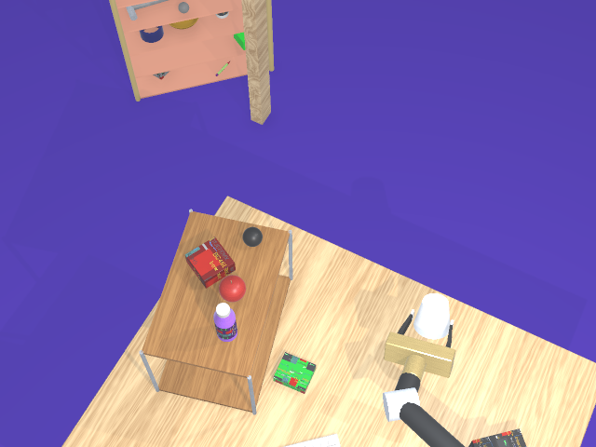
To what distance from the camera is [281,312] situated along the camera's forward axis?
2222mm

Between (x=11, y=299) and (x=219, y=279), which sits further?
(x=11, y=299)

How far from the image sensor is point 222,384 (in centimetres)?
212.0

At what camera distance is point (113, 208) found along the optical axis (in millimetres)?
3345

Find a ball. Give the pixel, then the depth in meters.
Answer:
(252, 237), 1.993 meters

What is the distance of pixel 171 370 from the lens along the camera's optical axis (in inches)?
84.18

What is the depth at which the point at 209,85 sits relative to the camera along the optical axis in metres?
3.648

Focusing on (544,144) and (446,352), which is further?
(544,144)

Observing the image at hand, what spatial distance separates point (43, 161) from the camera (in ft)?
11.332

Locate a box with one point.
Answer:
[294, 372]

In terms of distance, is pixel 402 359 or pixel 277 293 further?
pixel 277 293

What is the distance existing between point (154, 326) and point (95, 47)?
215.8 cm

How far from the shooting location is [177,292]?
1.971m

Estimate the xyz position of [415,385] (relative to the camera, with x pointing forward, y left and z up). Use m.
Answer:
(1.810, -0.250, -0.343)

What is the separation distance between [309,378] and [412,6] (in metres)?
2.289

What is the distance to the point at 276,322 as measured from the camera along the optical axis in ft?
7.224

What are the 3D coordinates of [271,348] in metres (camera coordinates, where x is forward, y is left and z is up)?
(2.166, 0.067, -0.318)

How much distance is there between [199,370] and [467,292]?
4.429 feet

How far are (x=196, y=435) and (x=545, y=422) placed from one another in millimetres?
849
